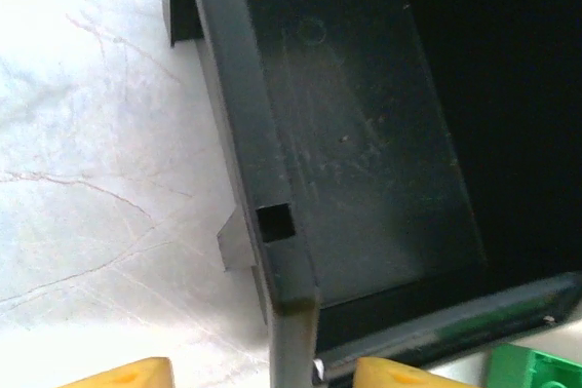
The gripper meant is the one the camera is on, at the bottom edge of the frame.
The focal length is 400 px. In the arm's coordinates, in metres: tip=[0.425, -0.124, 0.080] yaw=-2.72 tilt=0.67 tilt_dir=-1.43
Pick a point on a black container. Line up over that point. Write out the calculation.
Black container: at (406, 128)
Spot straight below the gripper: (259, 376)
Error right in the picture ≈ 0.075 m
Error up in the picture ≈ 0.091 m
Picture right, in the arm's axes = (cos(yaw), sin(yaw)) = (cos(-2.72), sin(-2.72)) = (-0.912, -0.409)
Picture up, in the arm's axes = (-sin(yaw), cos(yaw)) = (0.409, -0.912)
Move = error right × picture right + error up × picture up = 0.075 × (-0.912, -0.409) + 0.091 × (0.409, -0.912) = (-0.031, -0.114) m
New position = tip + move = (0.425, -0.124) + (-0.031, -0.114) = (0.394, -0.238) m
Length of the move = √((-0.031)² + (-0.114)²) = 0.118 m
Already lined up (within 0.02 m)? 0.118 ≥ 0.02, so no
